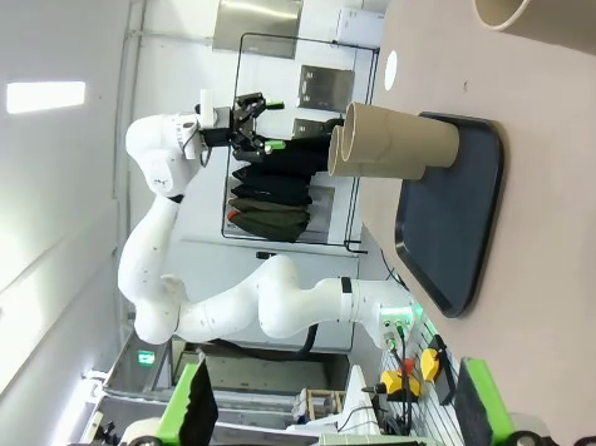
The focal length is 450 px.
How far does the camera sit from the spot at (324, 231), in metres? Roughly is fine. 4.6 metres
Tell me the distance between the camera and the spot at (548, 257). Report lengths in metres. Roughly is fine. 0.4 metres
Depth of the cup located at (585, 4) from the viewer, in metres? Roughly is fine. 0.2 metres
The cup located at (585, 4) and the spot at (324, 231): distance, in metres? Roughly is fine. 4.5 metres
Is the spot at (328, 176) in excess of 6 metres from the lens? Reply YES or NO. NO
Checking: how far is the spot at (129, 331) from my camera right now, in metres? Roughly is fine. 4.6 metres
Tell me the distance between the camera and the spot at (94, 147). Report lengths in metres. Roughly is fine. 3.4 metres
Which is at less depth: the spot at (394, 256) or the spot at (21, 50)? the spot at (394, 256)
